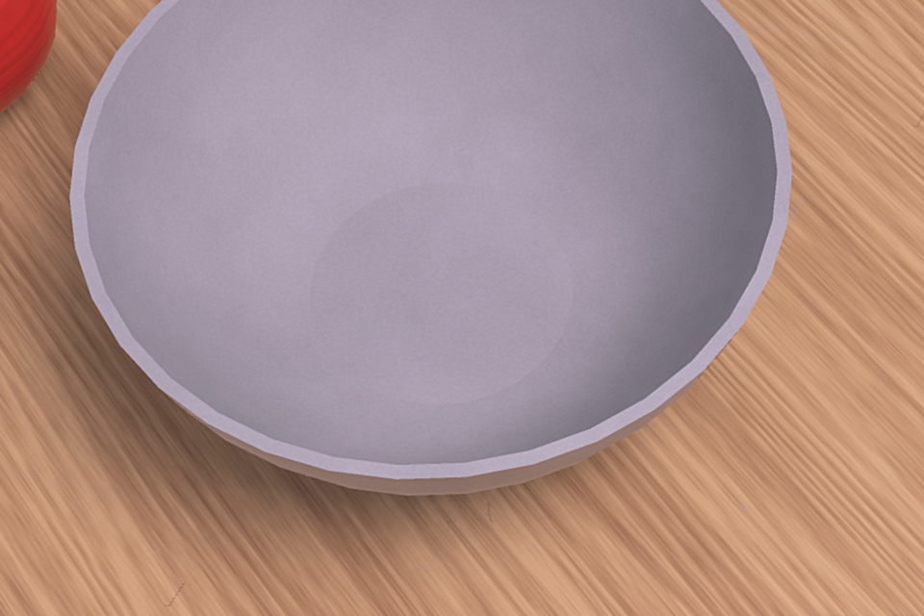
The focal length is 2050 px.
What depth would a depth sensor at the camera report for the bowl at pixel (429, 223)? Round it.
Answer:
I'd say 19 inches.
Given 30 inches, is the spot at pixel (173, 267) nearer the camera than that? Reply YES or NO.
Answer:
YES
The spot at pixel (521, 166) — depth? Round it.
Answer:
Close to 19 inches.
Looking at this photo, what's the depth of the spot at pixel (455, 167)? Round it.
Answer:
About 19 inches from the camera.
Estimate depth: the spot at pixel (342, 276). Round it.
Answer:
About 18 inches.
Tell me how far into the scene the spot at pixel (35, 21) sits, measured from the camera. Round it.
Answer:
Estimated at 19 inches.
